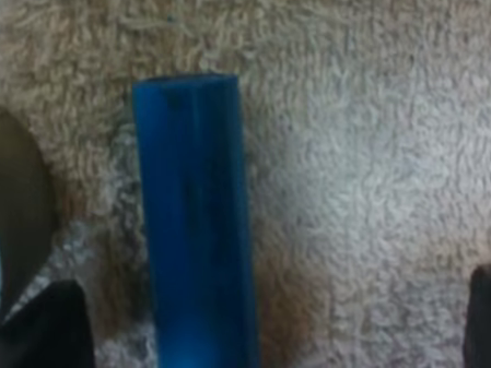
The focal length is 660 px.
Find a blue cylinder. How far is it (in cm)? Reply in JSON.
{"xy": [187, 116], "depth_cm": 10.2}
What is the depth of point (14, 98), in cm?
12.0
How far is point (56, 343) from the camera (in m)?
0.09
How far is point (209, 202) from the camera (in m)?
0.10
